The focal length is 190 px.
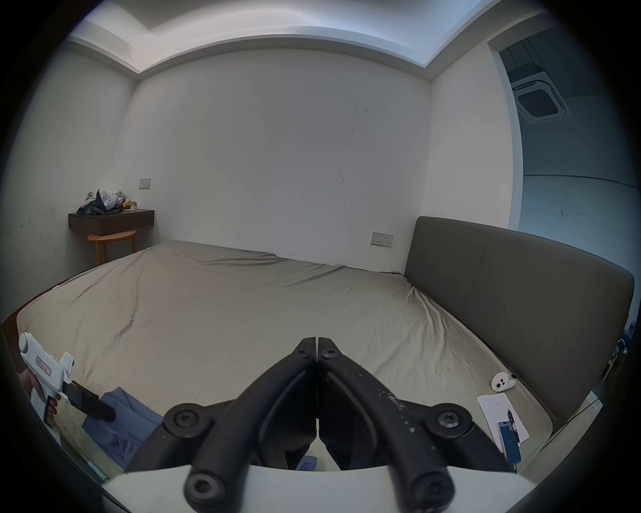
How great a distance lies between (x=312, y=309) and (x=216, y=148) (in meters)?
1.389

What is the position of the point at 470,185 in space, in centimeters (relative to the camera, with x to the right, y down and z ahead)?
(87.7, -41.8, 83.4)

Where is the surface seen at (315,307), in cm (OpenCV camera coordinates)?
(-2.1, 21.2, 78.1)

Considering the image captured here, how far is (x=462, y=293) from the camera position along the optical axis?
0.782 metres

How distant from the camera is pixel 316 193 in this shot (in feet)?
4.330

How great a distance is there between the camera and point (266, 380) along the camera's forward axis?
2.55 inches

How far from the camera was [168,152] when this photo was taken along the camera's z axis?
1.135 meters

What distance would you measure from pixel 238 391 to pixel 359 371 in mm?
412

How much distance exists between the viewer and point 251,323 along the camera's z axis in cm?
58.9

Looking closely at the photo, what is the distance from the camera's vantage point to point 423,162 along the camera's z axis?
1274mm

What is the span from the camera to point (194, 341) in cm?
43.0

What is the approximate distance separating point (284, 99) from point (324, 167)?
2.197ft

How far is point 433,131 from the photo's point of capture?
3.812 ft

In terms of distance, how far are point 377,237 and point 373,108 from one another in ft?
3.450

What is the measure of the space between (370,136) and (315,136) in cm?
42.1

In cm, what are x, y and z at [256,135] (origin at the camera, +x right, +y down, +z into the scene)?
(-48.3, -91.0, 118.1)

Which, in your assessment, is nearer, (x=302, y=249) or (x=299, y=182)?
(x=299, y=182)

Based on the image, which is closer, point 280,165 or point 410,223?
point 280,165

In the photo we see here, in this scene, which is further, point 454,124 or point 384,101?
point 384,101

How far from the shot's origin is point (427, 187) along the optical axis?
50.89 inches

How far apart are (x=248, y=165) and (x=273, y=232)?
550 millimetres
